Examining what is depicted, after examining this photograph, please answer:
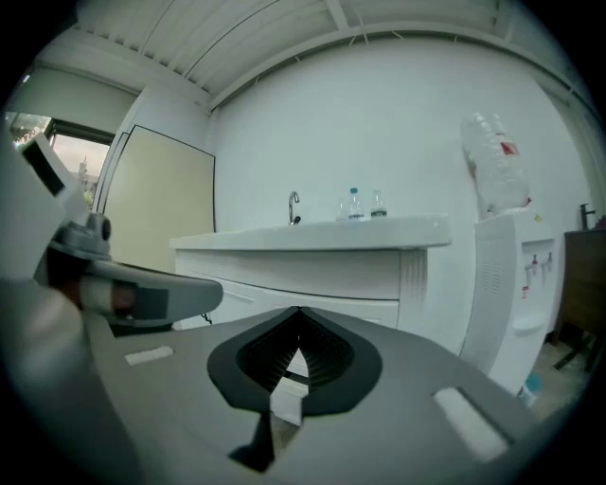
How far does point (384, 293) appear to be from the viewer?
0.764 ft

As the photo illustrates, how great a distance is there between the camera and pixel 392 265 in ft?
0.757

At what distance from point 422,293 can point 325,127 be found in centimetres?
100.3

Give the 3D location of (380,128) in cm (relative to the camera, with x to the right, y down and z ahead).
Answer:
(43.6, -63.2, 63.2)

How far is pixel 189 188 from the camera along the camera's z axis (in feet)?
3.472

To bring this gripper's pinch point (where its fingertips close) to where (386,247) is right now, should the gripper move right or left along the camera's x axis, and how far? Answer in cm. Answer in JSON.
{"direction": "right", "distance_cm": 13.4}

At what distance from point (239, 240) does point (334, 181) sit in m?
0.619

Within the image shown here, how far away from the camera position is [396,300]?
224 mm

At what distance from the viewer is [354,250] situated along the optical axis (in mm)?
257

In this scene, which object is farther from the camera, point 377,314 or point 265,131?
point 265,131

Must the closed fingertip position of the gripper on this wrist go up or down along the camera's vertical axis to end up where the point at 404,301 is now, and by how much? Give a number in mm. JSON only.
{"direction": "down", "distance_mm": 59}

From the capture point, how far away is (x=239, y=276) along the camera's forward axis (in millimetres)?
384

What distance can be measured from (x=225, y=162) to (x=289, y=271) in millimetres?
1440

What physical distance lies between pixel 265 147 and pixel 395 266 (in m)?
1.180

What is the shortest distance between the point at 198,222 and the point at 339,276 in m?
1.326

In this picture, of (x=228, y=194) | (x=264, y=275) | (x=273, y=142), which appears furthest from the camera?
(x=228, y=194)

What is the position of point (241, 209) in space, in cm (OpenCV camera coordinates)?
(-48.0, -23.4, 105.5)

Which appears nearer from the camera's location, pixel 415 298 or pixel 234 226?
pixel 415 298

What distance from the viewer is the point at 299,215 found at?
32.51 inches

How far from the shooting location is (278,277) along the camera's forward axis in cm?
32.7

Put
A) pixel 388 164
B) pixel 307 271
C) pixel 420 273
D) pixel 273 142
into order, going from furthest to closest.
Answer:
pixel 273 142
pixel 388 164
pixel 307 271
pixel 420 273

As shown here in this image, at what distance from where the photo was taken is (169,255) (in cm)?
82.6

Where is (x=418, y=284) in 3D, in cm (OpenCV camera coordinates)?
(20.6, 8.0, 20.8)

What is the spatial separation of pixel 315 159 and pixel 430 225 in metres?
0.792

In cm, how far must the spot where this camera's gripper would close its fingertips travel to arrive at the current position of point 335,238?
14.3

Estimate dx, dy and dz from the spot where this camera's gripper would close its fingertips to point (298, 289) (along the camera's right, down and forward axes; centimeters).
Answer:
(-0.3, 5.6, 19.7)

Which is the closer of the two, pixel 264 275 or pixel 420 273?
pixel 420 273
